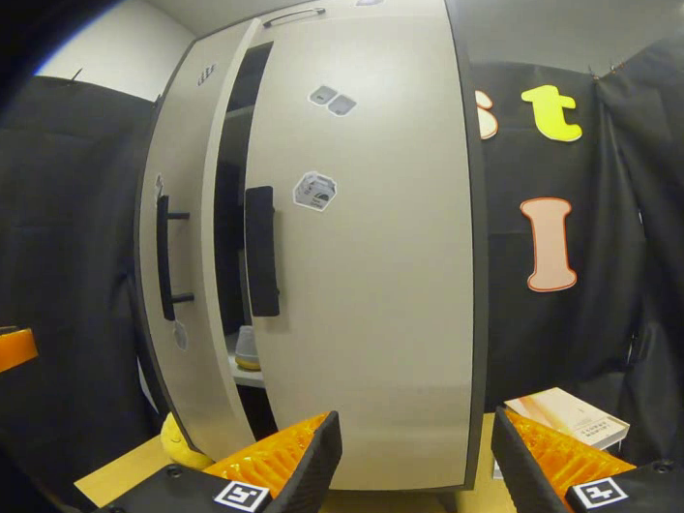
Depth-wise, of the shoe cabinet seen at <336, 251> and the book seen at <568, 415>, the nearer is the shoe cabinet.
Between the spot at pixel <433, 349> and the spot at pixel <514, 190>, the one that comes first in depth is the spot at pixel <433, 349>.
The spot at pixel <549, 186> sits 70 cm from the camera.
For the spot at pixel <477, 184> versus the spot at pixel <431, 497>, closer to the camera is the spot at pixel <477, 184>.
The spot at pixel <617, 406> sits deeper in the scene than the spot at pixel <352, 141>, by 23 cm.
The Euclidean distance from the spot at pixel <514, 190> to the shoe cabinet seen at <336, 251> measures 65 cm.
